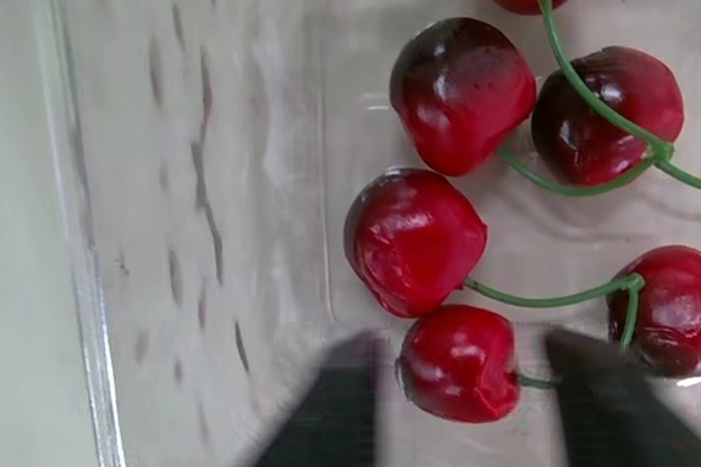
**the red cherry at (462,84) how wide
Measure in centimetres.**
2.7 cm

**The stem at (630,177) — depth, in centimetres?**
12.4 cm

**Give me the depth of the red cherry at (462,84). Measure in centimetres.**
10.9 cm

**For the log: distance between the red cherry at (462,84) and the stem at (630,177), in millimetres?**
44 mm

